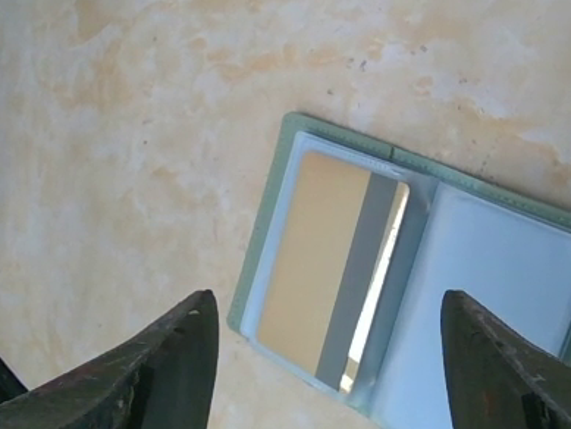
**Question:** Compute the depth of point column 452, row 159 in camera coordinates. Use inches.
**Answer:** 9.1 inches.

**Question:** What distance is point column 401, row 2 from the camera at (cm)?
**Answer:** 24.8 centimetres.

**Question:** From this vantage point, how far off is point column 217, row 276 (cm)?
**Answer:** 31.5 centimetres.

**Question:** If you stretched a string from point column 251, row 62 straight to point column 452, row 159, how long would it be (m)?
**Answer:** 0.117 metres.

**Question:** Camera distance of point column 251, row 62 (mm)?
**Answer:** 303 millimetres.

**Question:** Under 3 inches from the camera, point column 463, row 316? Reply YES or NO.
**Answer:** NO.

